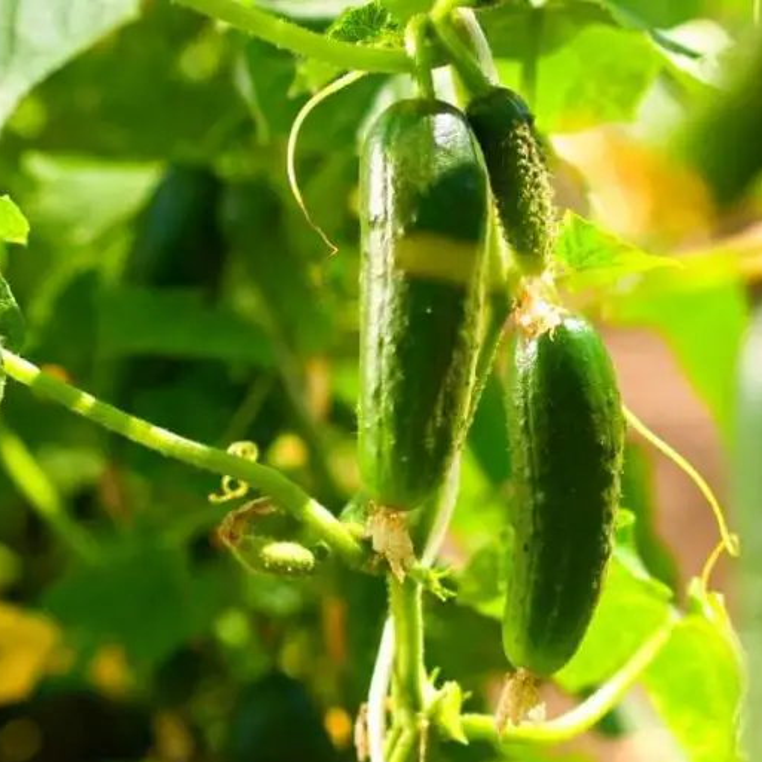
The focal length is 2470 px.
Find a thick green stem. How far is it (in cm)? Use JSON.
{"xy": [190, 455], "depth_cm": 53.3}
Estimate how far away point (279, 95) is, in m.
0.654
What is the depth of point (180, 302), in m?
0.706
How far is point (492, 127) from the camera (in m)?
0.502
